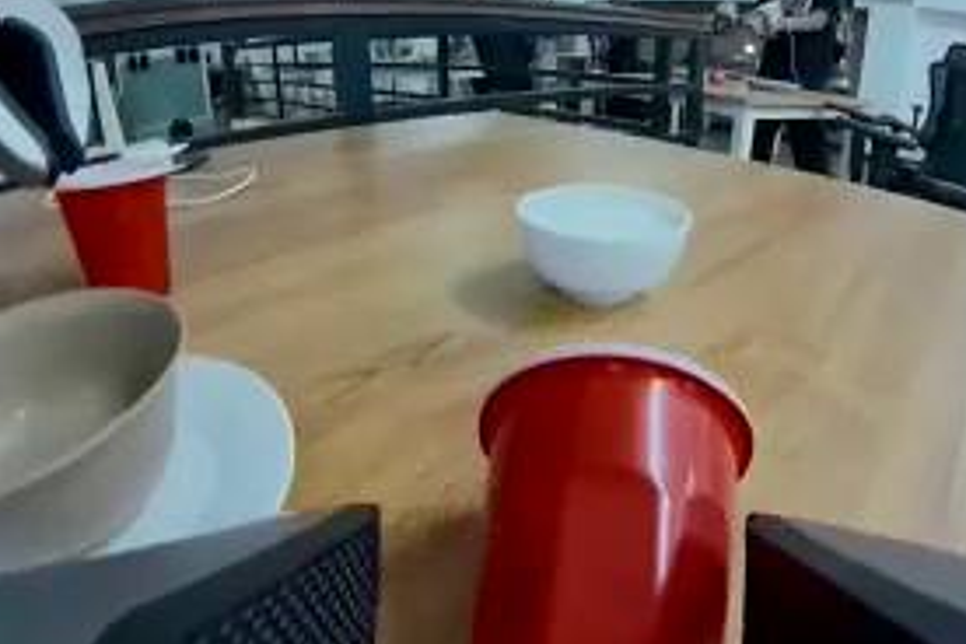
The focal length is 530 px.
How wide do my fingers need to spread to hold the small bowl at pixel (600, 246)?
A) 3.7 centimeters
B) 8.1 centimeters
B
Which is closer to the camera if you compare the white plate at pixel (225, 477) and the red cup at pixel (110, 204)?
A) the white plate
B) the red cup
A
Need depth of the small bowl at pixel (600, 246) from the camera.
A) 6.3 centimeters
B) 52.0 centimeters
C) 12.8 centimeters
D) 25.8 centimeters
D
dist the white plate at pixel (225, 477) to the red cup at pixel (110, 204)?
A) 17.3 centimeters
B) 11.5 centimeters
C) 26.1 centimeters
A
